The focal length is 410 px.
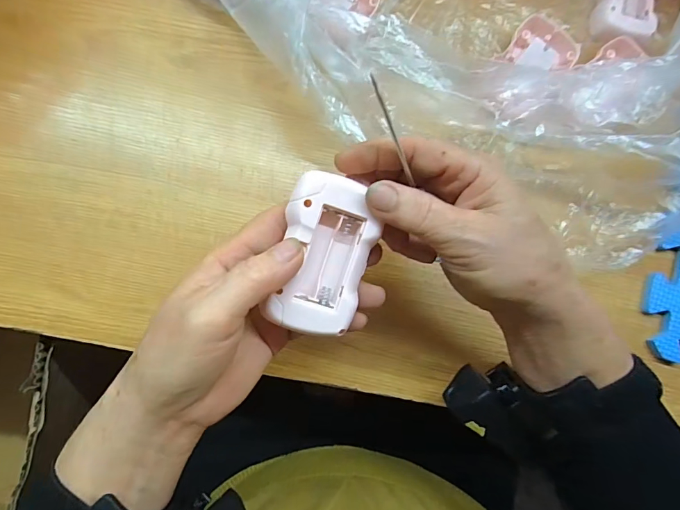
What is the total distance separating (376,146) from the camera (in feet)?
0.703

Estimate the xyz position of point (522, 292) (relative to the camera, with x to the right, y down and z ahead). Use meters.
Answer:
(0.090, 0.019, 0.206)

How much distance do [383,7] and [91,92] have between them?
0.249 m

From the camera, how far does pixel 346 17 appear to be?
28.3 centimetres

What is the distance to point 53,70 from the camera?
1.019ft

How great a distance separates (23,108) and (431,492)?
445 millimetres

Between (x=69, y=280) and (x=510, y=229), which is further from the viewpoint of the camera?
(x=69, y=280)

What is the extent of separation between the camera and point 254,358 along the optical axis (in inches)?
9.01

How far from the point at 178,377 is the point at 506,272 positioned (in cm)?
16.1

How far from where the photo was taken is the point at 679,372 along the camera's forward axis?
338 mm

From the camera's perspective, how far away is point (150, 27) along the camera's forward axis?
32.3cm

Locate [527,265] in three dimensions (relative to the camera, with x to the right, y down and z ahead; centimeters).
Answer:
(9.0, 0.5, 20.1)

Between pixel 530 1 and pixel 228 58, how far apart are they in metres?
0.273

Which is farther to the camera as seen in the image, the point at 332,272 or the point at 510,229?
the point at 332,272

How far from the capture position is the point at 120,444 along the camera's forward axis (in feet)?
0.618

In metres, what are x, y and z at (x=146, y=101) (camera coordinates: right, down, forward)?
(-0.153, -0.121, 0.312)

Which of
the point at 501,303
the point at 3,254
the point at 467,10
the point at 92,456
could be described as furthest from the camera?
the point at 467,10

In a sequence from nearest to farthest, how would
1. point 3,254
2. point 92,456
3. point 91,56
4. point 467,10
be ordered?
point 92,456 < point 3,254 < point 91,56 < point 467,10

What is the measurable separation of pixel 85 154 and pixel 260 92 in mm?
143

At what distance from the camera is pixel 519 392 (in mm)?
252

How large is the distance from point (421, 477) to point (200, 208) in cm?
29.5

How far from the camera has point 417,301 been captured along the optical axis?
0.317 meters
